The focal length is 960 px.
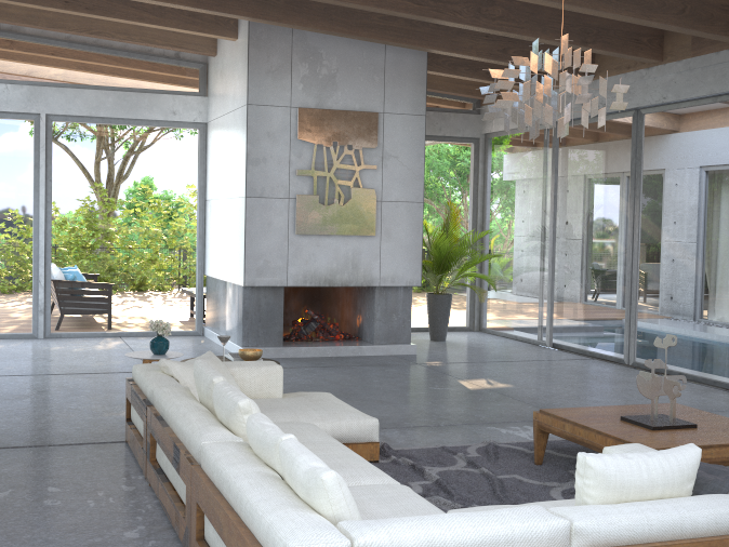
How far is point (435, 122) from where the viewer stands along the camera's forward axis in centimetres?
1304

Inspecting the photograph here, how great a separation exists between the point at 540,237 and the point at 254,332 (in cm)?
390

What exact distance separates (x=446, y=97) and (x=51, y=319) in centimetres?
594

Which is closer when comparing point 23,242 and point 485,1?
point 485,1

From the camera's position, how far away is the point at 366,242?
10.5 m

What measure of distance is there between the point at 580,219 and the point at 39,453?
23.9 feet

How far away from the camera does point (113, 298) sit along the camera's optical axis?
1171 cm

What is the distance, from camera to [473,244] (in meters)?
12.4

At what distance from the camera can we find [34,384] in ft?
27.1

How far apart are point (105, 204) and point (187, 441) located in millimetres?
7863

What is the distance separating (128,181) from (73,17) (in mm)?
2028

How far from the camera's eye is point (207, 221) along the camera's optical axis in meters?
11.9

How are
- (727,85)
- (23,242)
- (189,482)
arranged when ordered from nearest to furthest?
(189,482) < (727,85) < (23,242)

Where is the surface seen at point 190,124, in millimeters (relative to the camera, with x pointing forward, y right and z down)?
(11890, -2166, -1856)

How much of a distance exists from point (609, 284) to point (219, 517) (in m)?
7.97

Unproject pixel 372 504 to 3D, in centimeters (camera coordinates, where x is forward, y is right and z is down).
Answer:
(392, 3, 94)

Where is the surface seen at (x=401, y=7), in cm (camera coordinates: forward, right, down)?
(863, 33, -240)

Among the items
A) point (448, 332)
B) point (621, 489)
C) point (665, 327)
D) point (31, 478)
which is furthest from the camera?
point (448, 332)

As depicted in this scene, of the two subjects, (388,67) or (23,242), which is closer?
(388,67)

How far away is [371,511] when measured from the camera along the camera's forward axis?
382 centimetres

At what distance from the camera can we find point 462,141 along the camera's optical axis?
520 inches

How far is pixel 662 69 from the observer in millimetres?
9655

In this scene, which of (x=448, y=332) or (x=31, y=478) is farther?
(x=448, y=332)
